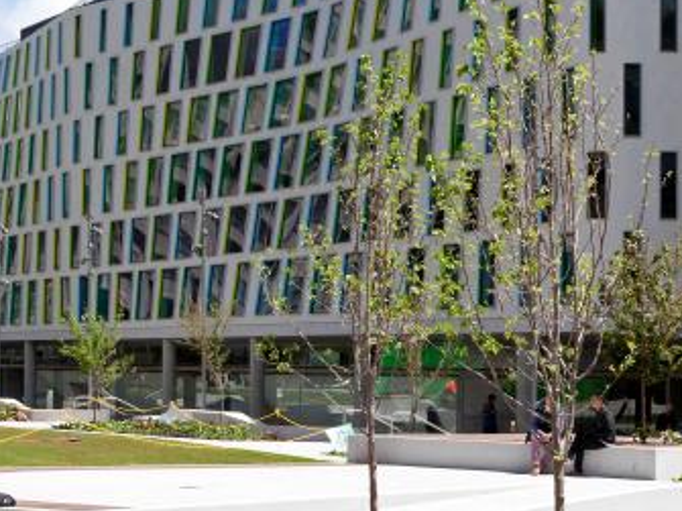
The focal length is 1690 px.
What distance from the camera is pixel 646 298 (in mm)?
32562

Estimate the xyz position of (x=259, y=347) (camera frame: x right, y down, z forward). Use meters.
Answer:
(-1.09, 1.23, 22.78)

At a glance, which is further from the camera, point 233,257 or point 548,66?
point 233,257

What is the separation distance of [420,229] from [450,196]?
3178mm

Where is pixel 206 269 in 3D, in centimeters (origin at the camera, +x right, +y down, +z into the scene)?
(-564, 60, 7142)

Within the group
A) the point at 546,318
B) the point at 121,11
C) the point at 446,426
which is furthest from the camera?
the point at 121,11

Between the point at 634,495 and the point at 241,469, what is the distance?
1091 centimetres

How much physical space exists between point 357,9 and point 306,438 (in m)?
20.8

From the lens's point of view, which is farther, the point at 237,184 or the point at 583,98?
the point at 237,184

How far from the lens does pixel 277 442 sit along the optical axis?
45.5 meters

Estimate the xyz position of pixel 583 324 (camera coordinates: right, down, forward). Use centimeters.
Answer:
(178, 51, 1240)

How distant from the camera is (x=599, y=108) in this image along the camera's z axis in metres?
12.7

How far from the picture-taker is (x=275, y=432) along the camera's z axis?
50.9 m

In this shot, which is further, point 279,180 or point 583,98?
point 279,180

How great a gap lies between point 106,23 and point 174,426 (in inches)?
1376

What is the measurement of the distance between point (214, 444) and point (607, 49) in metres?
17.4

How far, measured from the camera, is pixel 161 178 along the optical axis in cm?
7471

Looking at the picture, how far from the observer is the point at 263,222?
2696 inches

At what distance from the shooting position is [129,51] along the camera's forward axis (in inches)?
3044

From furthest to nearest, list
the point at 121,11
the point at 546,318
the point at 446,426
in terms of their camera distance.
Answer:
1. the point at 121,11
2. the point at 446,426
3. the point at 546,318

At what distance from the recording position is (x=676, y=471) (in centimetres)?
2777

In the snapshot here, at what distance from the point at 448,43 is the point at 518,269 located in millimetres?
44898

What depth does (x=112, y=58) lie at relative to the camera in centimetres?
7834
